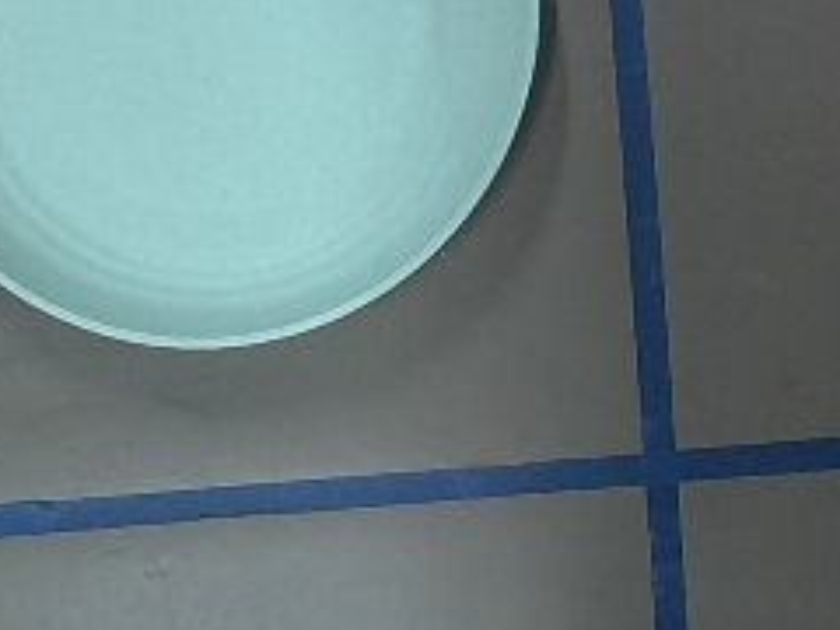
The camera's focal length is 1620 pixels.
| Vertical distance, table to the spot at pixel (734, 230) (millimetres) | 0 |
